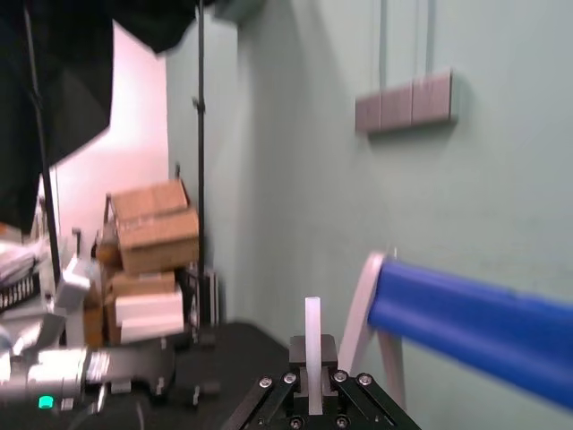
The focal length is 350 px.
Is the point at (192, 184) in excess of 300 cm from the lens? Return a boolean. False
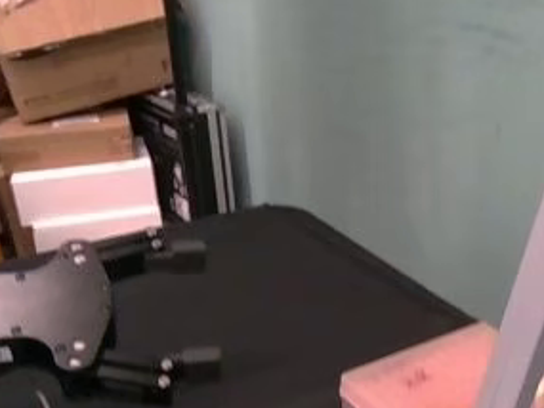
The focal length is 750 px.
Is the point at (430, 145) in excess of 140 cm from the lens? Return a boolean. False
